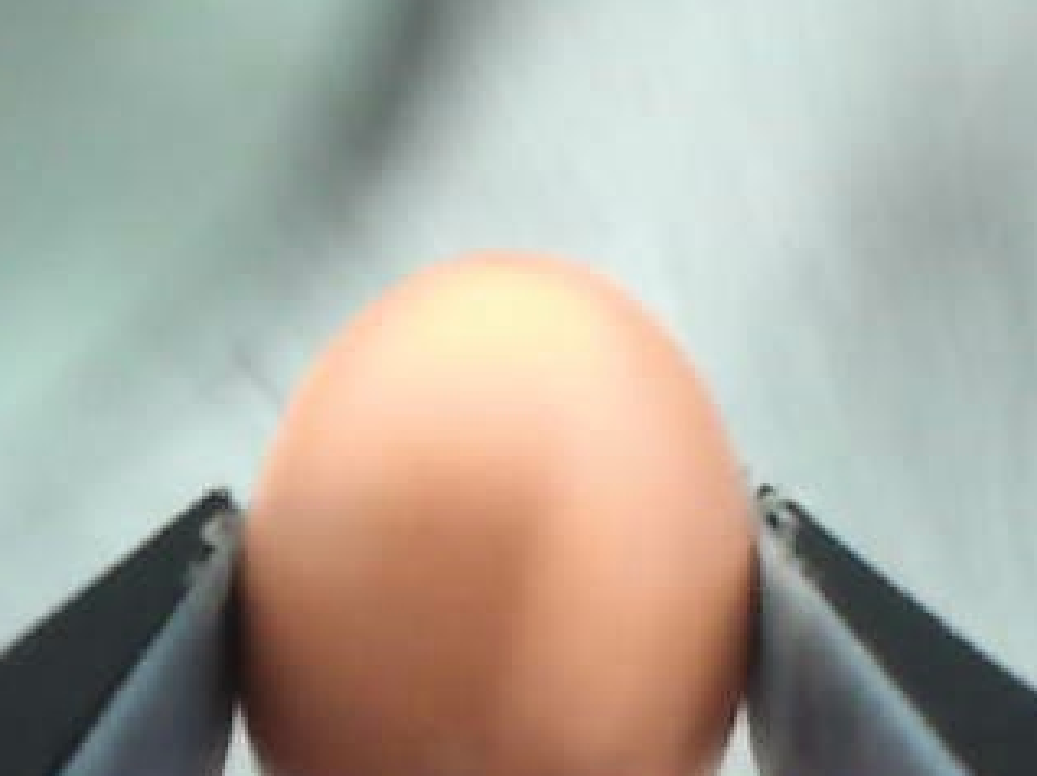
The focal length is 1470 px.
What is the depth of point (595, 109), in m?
0.26
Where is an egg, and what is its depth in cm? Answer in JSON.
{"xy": [497, 555], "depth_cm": 10.6}
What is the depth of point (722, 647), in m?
0.12
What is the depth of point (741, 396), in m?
0.25
